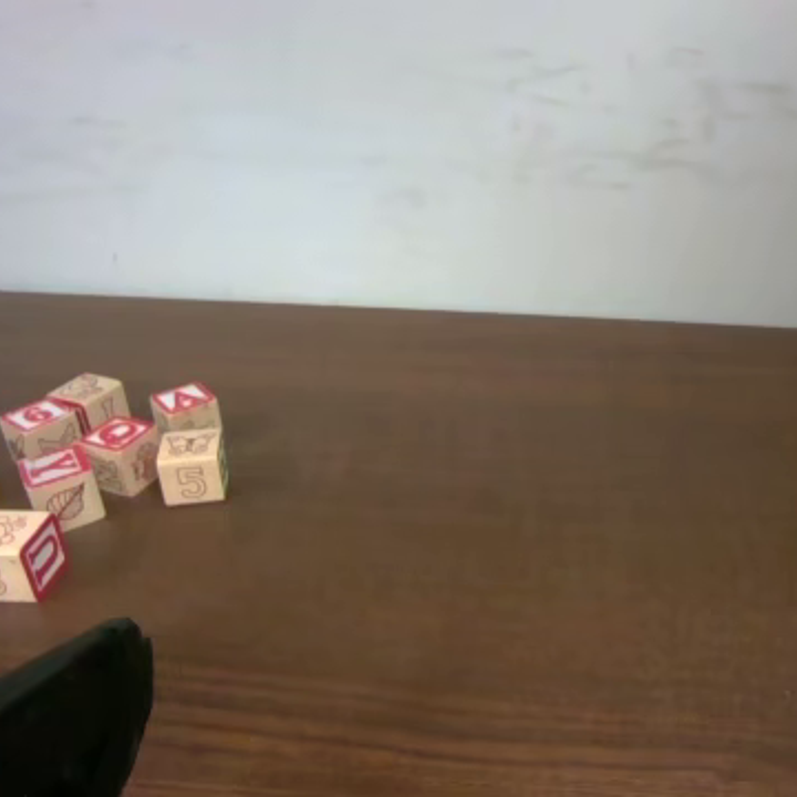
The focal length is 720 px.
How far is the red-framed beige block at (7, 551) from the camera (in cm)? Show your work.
Real span ≈ 4.2 cm
Edges: (7, 510), (7, 601)
Apparent span = 601 − 510 = 91 px
Depth = focal length × real span / apparent span = 720 × 4.2 / 91 = 33.2 cm
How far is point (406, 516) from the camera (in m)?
0.395
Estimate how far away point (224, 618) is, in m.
0.326
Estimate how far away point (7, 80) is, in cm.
57.0
